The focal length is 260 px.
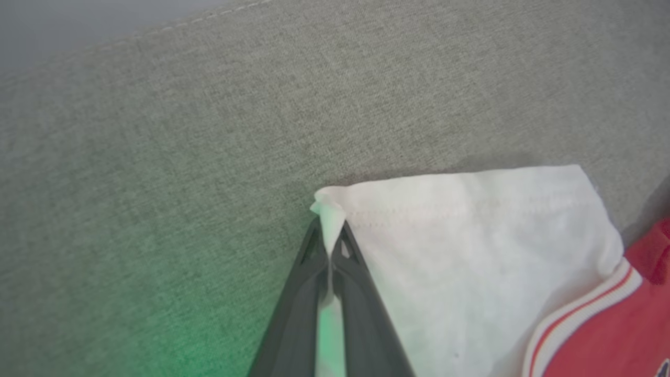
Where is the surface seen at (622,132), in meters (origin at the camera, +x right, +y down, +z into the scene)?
(0.185, -0.030, 0.156)

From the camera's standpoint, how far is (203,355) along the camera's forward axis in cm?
9.8

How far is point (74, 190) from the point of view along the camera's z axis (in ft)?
0.31

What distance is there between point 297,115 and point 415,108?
0.203ft

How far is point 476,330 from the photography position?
11.1 centimetres

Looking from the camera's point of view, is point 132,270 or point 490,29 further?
point 490,29

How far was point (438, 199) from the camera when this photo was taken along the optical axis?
116mm

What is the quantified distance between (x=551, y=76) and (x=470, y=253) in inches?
4.83

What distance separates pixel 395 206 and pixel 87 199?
0.407ft

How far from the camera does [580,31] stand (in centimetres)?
16.3

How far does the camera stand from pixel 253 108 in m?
0.11

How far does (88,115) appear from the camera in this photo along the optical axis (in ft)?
0.33

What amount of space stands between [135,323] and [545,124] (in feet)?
0.72

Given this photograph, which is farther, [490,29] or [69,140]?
[490,29]

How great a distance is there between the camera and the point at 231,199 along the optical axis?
107 millimetres

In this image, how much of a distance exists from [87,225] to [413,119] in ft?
0.49

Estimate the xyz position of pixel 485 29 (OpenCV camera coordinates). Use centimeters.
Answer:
(8.9, -8.9, 14.8)

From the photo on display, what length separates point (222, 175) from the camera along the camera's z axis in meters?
0.11

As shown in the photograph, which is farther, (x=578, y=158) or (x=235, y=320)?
(x=578, y=158)

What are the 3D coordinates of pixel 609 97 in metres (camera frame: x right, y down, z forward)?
(0.178, -0.053, 0.157)

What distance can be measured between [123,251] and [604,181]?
9.83 inches
